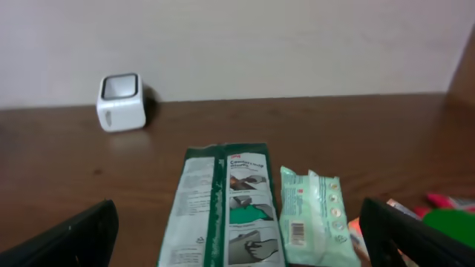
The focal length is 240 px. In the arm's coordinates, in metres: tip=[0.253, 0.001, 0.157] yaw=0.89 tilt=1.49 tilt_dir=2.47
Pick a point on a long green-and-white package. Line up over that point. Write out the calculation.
Long green-and-white package: pixel (223, 204)
Going straight down, the gripper lands: below the picture
Error right in the picture: about -0.023 m
Error up in the picture: about 0.150 m
Picture right, in the arm's axes = (cos(yaw), sin(yaw)) = (cos(0.89), sin(0.89)) = (0.629, 0.777)
Picture up, in the arm's axes = (-sin(yaw), cos(yaw)) = (-0.777, 0.629)
Move = error right * picture right + error up * picture up = -0.023 * (0.629, 0.777) + 0.150 * (-0.777, 0.629) = (-0.131, 0.076) m
New position = tip + move = (0.253, 0.001) + (-0.131, 0.076) = (0.122, 0.077) m
Length of the move = sqrt((-0.131)^2 + 0.076^2) = 0.151 m
Already lined up (within 0.02 m)? 0.151 >= 0.02, so no
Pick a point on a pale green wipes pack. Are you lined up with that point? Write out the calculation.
Pale green wipes pack: pixel (312, 216)
Going straight down, the gripper lands: below the picture
Error right in the picture: about 0.080 m
Error up in the picture: about 0.130 m
Picture right, in the arm's axes = (cos(yaw), sin(yaw)) = (cos(0.89), sin(0.89)) = (0.629, 0.777)
Picture up, in the arm's axes = (-sin(yaw), cos(yaw)) = (-0.777, 0.629)
Move = error right * picture right + error up * picture up = 0.080 * (0.629, 0.777) + 0.130 * (-0.777, 0.629) = (-0.051, 0.144) m
New position = tip + move = (0.253, 0.001) + (-0.051, 0.144) = (0.202, 0.145) m
Length of the move = sqrt((-0.051)^2 + 0.144^2) = 0.153 m
Lined up (within 0.02 m)? 0.153 >= 0.02, so no
